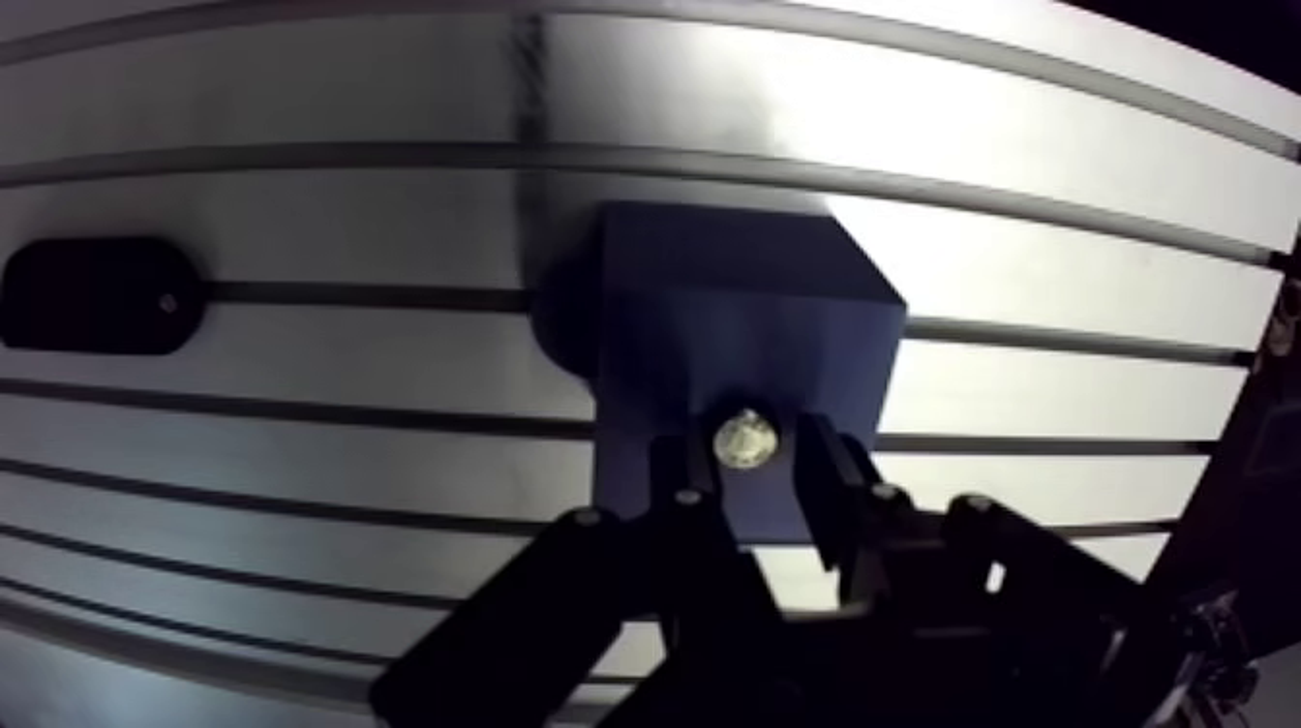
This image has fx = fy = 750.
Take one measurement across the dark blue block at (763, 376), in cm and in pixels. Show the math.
True size ~ 7.2 cm
Endpoints: (599, 364), (886, 386)
Apparent size = sqrt((886 - 599)**2 + (386 - 364)**2) = 288 px
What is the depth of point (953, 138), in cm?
21.6
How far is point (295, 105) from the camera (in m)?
0.210
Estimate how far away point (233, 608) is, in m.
0.327
